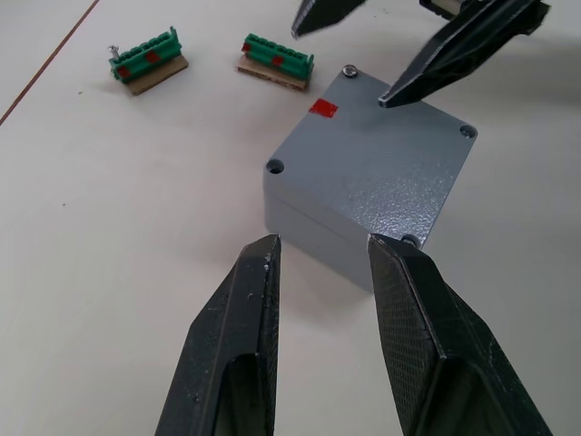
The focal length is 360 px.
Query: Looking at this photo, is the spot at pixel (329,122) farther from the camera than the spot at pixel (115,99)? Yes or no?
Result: No
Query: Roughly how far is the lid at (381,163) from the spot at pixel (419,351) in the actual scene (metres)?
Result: About 0.103 metres.
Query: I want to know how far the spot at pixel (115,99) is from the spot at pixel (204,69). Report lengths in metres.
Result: roughly 0.062 metres
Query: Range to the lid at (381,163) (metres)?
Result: Close to 0.154 metres.
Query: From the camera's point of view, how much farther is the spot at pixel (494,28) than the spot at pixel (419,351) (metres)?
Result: Roughly 0.075 metres farther from the camera.
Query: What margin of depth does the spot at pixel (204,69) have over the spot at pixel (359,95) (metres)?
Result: The spot at pixel (204,69) is farther by 0.080 metres.
